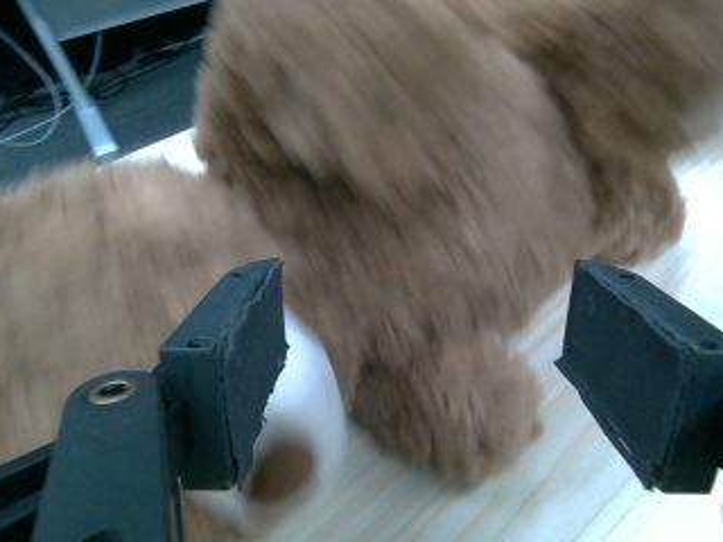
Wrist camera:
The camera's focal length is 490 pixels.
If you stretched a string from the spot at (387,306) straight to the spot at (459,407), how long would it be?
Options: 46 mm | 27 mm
46 mm

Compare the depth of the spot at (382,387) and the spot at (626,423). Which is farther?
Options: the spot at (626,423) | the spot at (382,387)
the spot at (382,387)

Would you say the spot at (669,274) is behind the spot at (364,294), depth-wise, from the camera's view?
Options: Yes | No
Yes

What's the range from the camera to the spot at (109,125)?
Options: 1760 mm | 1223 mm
1760 mm

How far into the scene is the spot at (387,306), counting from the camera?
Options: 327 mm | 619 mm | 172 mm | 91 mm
172 mm

